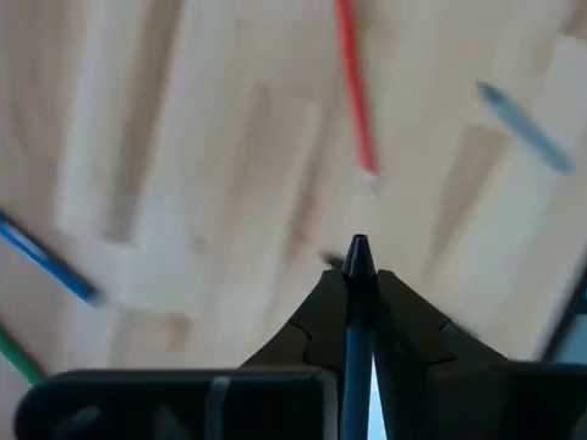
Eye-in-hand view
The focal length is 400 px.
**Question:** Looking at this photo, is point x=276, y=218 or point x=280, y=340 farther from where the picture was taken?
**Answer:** Point x=276, y=218.

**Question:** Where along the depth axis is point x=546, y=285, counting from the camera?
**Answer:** Around 292 mm.

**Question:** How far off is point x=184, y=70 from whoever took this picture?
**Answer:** Around 226 mm.

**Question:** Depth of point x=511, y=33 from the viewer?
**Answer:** Around 240 mm.

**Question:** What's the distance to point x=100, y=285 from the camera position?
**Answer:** Around 252 mm.

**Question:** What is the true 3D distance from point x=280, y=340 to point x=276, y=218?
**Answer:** Around 188 mm.

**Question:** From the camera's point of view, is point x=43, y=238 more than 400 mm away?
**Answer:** No.

